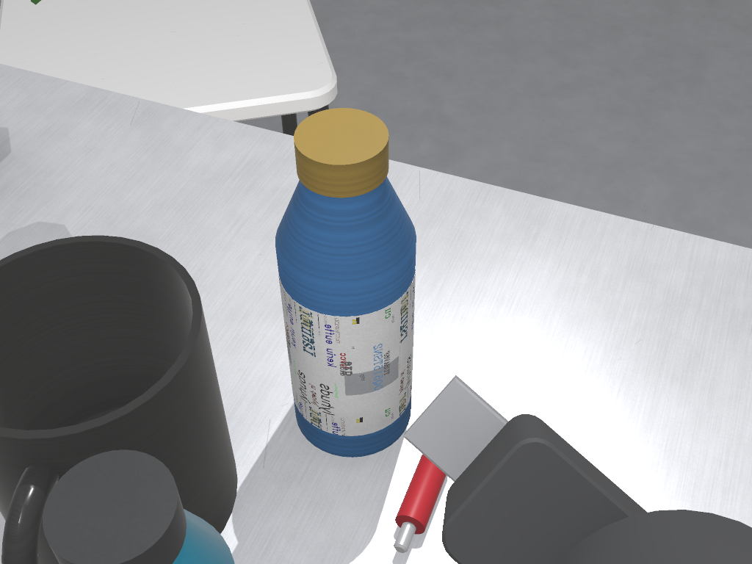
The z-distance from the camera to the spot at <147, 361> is 36.6 cm.
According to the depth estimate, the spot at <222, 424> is 32.9 cm from the camera.
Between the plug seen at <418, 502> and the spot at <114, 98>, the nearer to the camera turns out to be the plug seen at <418, 502>.
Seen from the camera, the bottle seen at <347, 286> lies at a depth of 30.1 cm.
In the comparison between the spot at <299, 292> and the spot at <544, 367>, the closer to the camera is the spot at <299, 292>.
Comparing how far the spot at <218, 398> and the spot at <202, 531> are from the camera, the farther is the spot at <218, 398>.
